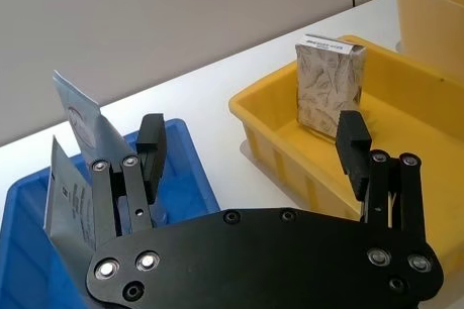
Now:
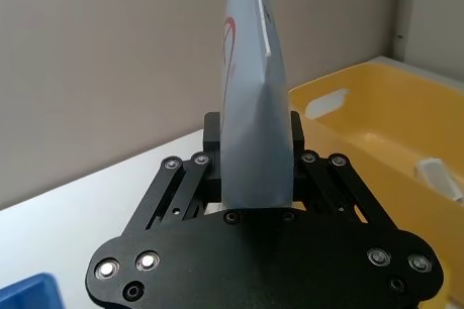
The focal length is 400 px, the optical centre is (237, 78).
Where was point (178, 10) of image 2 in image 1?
out of view
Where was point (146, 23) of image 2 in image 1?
out of view
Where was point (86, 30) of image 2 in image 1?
out of view
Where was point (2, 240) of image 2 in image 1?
[150, 110]
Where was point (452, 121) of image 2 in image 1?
out of view
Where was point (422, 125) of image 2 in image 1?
out of view
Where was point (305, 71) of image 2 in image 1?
out of view
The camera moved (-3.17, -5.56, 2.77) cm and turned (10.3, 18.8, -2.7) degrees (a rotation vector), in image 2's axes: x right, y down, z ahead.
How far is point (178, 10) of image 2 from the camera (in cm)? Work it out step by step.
Match in image 1: out of view, so can't triangulate
Estimated depth ≈ 58.0 cm
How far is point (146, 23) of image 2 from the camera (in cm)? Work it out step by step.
Match in image 1: out of view, so can't triangulate
Estimated depth ≈ 55.2 cm
